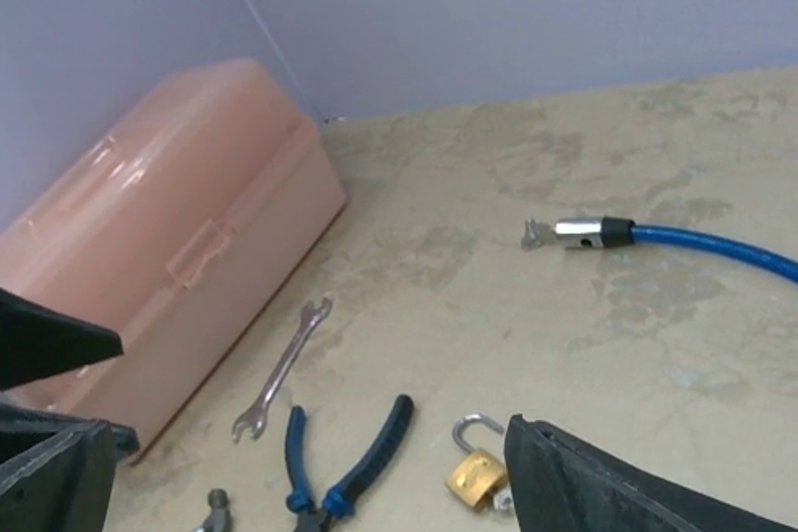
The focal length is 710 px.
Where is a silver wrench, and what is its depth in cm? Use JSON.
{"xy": [315, 312], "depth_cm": 73.1}
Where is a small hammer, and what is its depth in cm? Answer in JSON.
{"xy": [214, 531], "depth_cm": 57.3}
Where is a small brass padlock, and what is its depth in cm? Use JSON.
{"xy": [477, 482], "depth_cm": 47.7}
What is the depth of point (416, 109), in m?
0.929
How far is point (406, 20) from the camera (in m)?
0.840
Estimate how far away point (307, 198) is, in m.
0.791
